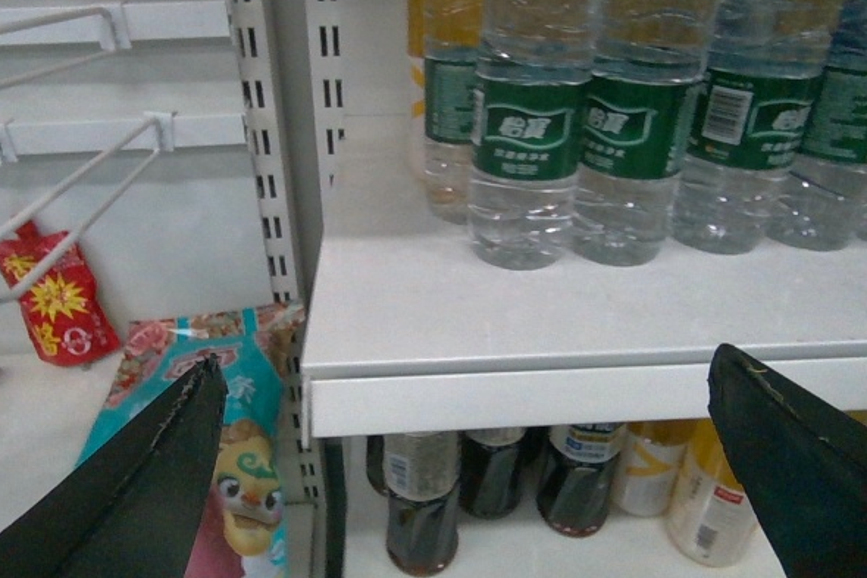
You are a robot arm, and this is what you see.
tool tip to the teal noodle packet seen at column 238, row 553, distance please 402 mm.
